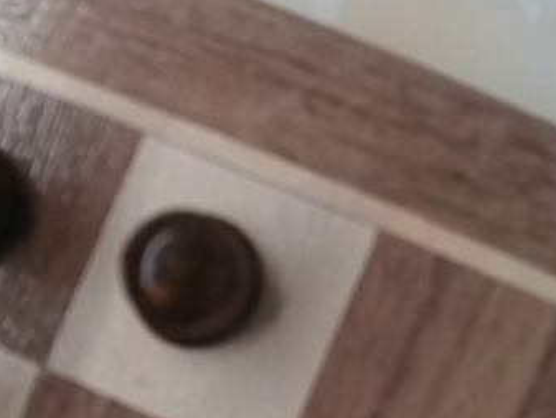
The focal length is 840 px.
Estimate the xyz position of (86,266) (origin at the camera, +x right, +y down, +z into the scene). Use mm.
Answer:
(-23, 7, 98)

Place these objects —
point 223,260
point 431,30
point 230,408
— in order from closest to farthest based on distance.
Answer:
point 223,260 < point 230,408 < point 431,30

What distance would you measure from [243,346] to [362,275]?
16mm

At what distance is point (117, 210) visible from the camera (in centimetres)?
9.8

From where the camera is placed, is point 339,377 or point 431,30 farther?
point 431,30

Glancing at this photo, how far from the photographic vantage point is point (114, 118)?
100 mm

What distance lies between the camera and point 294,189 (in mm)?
100

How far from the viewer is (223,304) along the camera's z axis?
0.073 metres

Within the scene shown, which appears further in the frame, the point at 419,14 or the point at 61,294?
the point at 419,14

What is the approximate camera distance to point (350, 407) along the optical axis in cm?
9.6

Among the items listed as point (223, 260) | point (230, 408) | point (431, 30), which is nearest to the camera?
point (223, 260)

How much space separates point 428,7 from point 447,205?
0.043 metres

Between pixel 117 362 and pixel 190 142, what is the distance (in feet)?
0.090

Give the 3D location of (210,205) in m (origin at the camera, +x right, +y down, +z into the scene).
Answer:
(-0.008, 0.000, 0.099)

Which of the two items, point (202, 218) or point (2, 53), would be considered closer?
point (202, 218)

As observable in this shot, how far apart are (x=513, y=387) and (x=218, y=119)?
4.7 cm

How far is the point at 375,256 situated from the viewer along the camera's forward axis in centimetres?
9.9

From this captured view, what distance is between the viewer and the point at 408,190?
0.328ft

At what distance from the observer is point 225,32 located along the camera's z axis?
102 millimetres

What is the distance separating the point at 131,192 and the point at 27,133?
1.5 centimetres

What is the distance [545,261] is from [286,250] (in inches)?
1.22

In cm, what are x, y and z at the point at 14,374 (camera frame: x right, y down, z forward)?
(-3.1, 2.0, 9.6)

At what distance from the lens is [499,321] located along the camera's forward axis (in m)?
0.098
